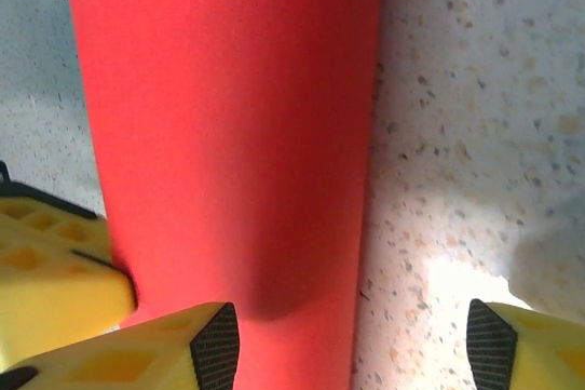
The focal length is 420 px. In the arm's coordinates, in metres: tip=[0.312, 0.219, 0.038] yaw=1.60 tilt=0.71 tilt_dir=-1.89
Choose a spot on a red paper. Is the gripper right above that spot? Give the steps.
Red paper: pixel (227, 97)
Spot straight below the gripper: (421, 272)
Gap right in the image ≈ -0.028 m
Gap up in the image ≈ 0.049 m
Image right, in the arm's axes = (cos(yaw), sin(yaw)) = (cos(1.60), sin(1.60)) = (-0.029, 1.000)
Image up, in the arm's axes = (-sin(yaw), cos(yaw)) = (-1.000, -0.029)
Move = gap right * image right + gap up * image up = -0.028 * (-0.029, 1.000) + 0.049 * (-1.000, -0.029) = (-0.048, -0.029) m
Target = tip + move = (0.312, 0.219) + (-0.048, -0.029) = (0.264, 0.190) m
Length of the move = sqrt((-0.048)^2 + (-0.029)^2) = 0.056 m
Lined up (within 0.02 m)? 0.056 >= 0.02, so no
